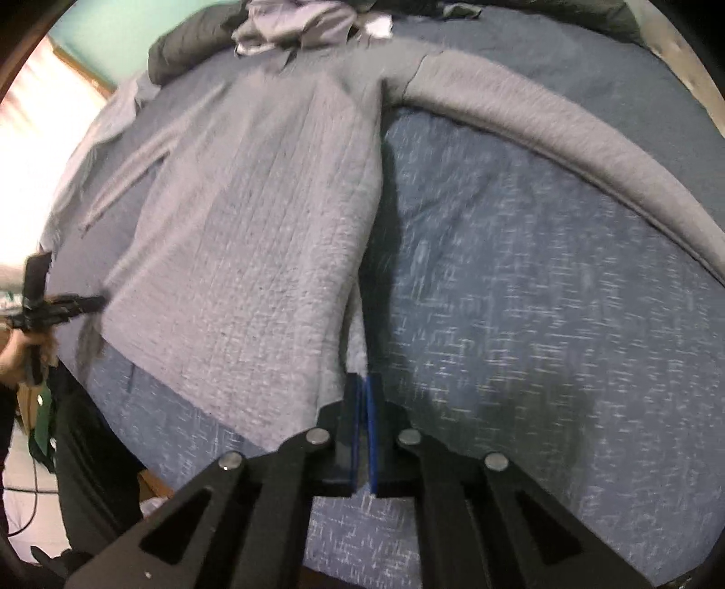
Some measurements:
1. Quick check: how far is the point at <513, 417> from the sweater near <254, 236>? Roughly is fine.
Around 28 centimetres, point to point.
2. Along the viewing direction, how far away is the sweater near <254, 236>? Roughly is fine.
Estimated at 26 centimetres.
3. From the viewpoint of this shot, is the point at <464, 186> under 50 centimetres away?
Yes
